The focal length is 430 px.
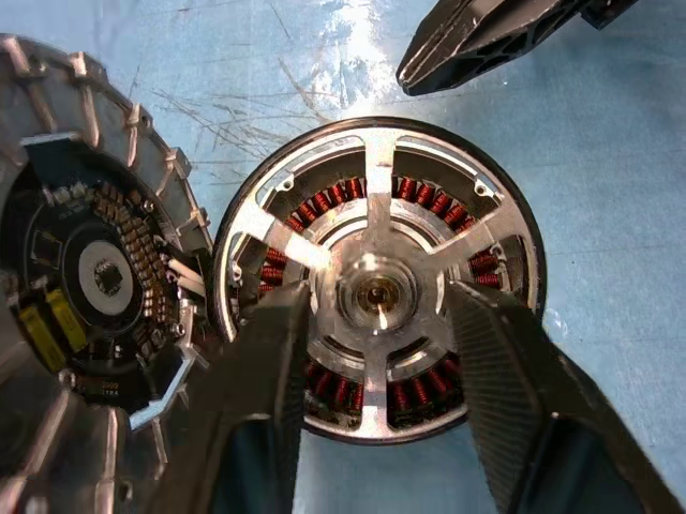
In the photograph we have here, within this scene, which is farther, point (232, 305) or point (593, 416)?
point (232, 305)

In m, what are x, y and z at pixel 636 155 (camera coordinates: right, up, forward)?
(0.116, 0.039, 0.162)

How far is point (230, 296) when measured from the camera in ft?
0.389

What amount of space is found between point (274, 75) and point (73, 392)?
6.41 inches

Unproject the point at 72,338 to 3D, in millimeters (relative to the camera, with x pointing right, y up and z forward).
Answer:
(-48, -15, 76)

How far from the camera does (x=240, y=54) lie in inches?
7.84

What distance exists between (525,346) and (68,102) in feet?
0.327

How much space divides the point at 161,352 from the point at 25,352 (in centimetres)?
3.7

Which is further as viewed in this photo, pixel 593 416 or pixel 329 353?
pixel 329 353

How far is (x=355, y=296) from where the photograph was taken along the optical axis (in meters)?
0.113

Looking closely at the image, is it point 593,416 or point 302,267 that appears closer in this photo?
point 593,416

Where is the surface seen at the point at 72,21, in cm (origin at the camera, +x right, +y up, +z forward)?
(-14.1, 12.5, 22.1)

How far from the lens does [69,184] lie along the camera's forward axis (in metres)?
0.084

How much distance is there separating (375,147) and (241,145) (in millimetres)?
78

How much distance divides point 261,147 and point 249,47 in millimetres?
55

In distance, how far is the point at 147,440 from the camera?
0.272 ft

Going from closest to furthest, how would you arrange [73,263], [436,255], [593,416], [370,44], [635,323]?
[593,416]
[73,263]
[436,255]
[635,323]
[370,44]

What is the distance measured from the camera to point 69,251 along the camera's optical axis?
0.082m

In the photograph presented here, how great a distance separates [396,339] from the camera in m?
0.117

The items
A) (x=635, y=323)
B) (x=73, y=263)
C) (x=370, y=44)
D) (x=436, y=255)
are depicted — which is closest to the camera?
(x=73, y=263)

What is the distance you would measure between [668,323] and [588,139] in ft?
0.246

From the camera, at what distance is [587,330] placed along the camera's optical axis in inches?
5.73

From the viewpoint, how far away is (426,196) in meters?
0.131
